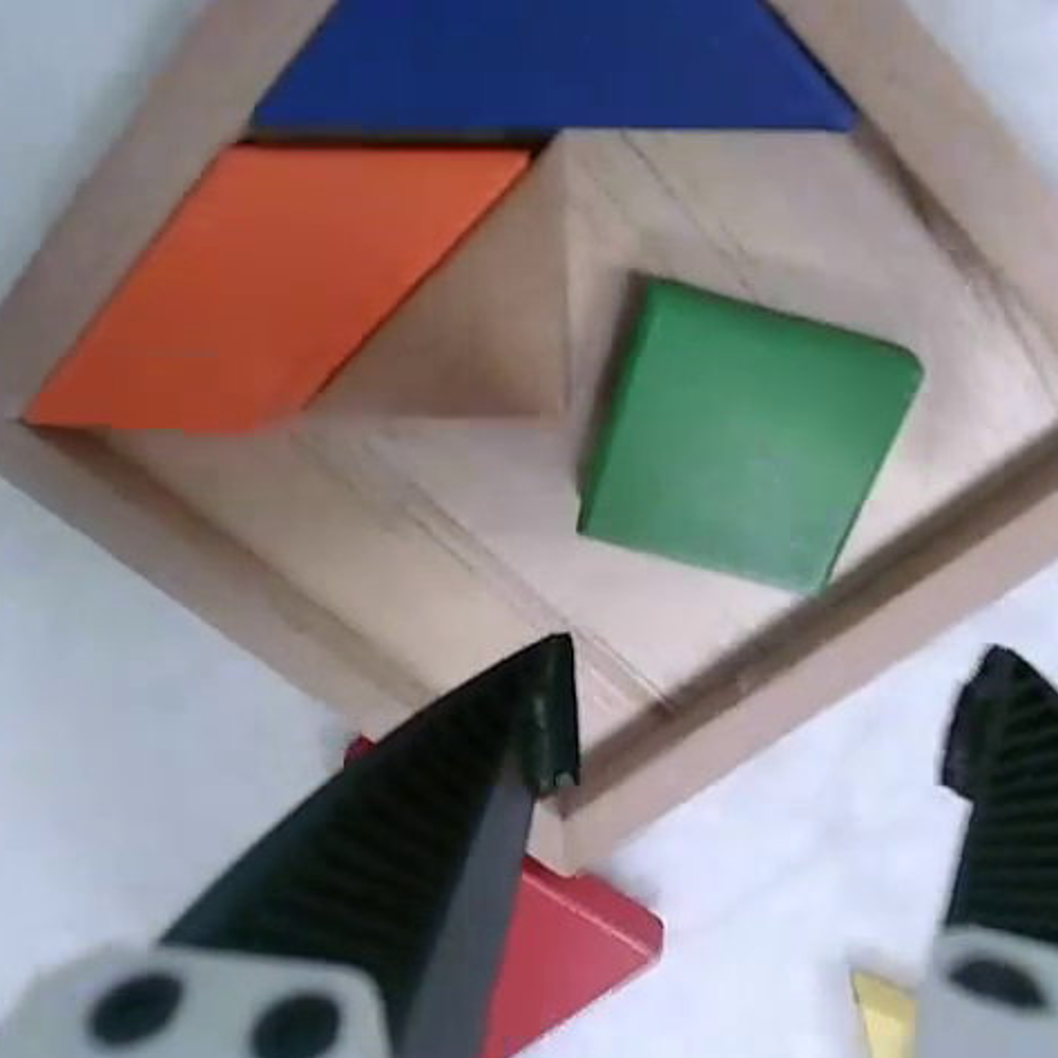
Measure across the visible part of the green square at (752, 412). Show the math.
True size ≈ 3.5 cm
Edge pixels: (709, 567), (780, 314)
Size in the image = √((780 - 709)² + (567 - 314)²) = 263 px
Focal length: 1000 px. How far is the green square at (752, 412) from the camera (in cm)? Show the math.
Depth = focal length × true size / size in the image = 1000 × 3.5 / 263 = 13.3 cm
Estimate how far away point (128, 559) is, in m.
0.144
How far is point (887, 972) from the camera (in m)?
0.191
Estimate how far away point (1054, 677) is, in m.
0.156
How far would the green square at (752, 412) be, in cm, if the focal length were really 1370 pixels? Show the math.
Depth = focal length × true size / size in the image = 1370 × 3.5 / 263 = 18.2 cm
